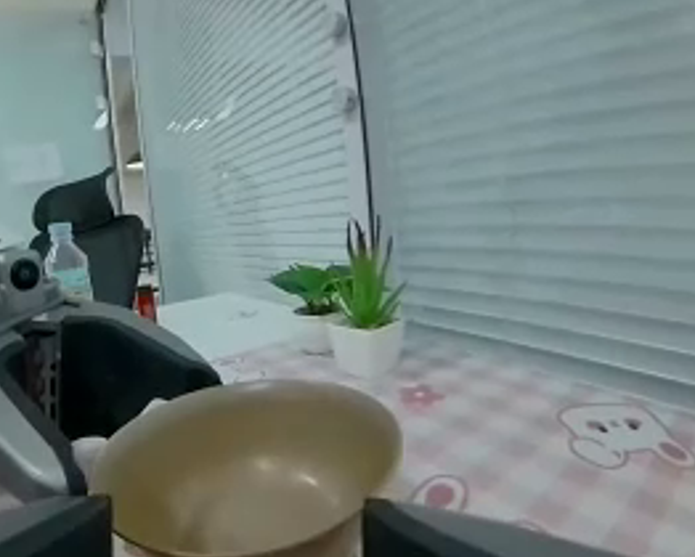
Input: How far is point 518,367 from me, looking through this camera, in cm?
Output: 36.6 cm.
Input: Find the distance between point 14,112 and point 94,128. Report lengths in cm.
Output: 45.9 cm.
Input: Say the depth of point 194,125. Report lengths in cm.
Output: 91.6 cm.
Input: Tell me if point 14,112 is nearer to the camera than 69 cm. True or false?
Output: False.
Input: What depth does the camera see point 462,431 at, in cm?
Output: 26.3 cm.
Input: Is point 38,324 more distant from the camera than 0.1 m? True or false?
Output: True.
